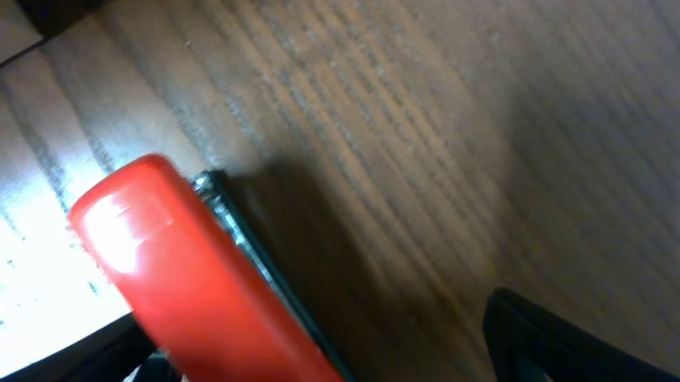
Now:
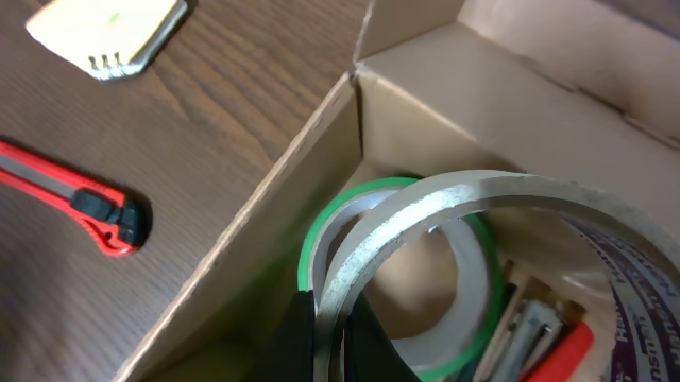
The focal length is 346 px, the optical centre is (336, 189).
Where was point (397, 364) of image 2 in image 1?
on the gripper
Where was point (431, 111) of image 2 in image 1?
out of view
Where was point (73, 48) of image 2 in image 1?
out of view
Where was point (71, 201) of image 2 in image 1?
out of view
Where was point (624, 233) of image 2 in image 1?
out of view
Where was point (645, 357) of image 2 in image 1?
out of view
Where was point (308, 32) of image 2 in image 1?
out of view
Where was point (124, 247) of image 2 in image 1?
out of view
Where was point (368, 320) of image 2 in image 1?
on the gripper
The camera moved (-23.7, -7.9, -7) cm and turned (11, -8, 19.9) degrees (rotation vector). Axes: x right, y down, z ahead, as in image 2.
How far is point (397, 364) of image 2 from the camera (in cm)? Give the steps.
Same point in image 1: it moves with the camera, so can't triangulate
Depth ≈ 5.9 cm
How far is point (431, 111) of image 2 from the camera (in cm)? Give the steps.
Same point in image 1: out of view, so can't triangulate
Depth ≈ 11.9 cm
